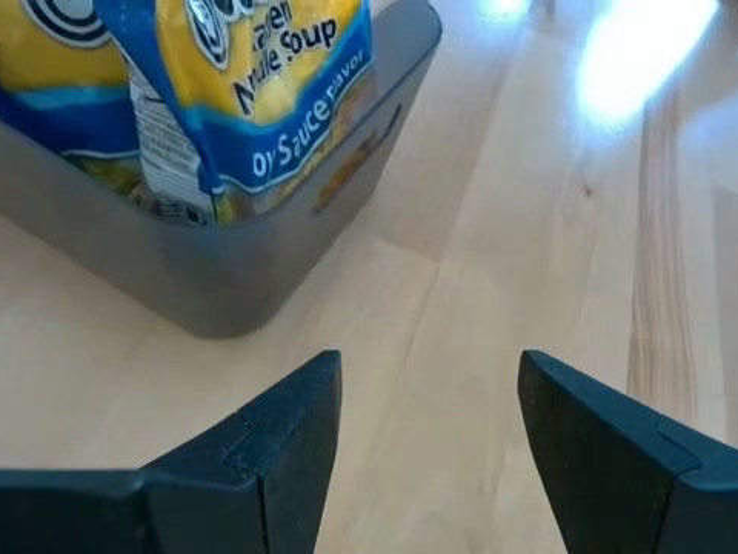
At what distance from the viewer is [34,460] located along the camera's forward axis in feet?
0.52

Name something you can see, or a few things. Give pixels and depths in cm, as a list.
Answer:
- dark grey tray (248, 270): 15.2 cm

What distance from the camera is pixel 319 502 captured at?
8.5 centimetres

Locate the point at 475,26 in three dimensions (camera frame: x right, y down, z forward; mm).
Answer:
(74, -171, 340)

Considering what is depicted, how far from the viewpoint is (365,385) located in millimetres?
191

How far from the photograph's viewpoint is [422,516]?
17.0cm

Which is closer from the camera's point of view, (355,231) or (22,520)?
(22,520)

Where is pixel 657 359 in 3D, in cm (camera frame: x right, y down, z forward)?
(13.3, 3.8, 22.3)

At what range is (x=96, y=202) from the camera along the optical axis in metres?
0.14

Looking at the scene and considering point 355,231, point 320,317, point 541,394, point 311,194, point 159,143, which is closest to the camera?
point 541,394

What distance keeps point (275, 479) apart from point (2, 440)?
14.5 centimetres

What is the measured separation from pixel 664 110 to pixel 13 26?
361 mm

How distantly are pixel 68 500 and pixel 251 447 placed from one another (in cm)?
3.0

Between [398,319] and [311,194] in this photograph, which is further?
[398,319]

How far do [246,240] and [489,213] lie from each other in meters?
0.15

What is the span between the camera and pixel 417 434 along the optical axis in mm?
185

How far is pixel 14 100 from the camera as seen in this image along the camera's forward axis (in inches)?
5.22

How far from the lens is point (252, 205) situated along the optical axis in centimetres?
14.3
